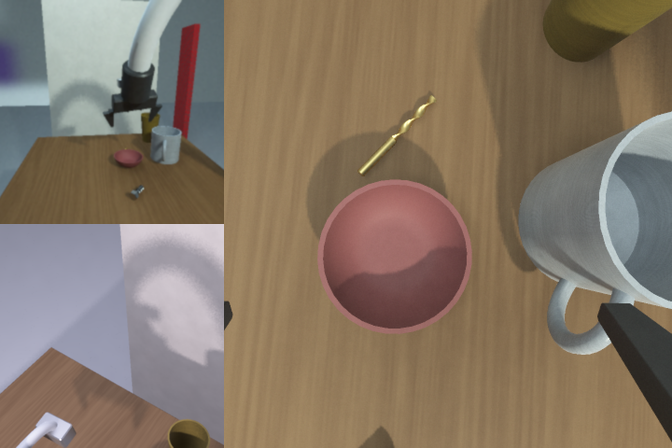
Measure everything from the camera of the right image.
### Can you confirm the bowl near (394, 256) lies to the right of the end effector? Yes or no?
no

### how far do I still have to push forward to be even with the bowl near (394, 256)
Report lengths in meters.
Estimated 0.114m.

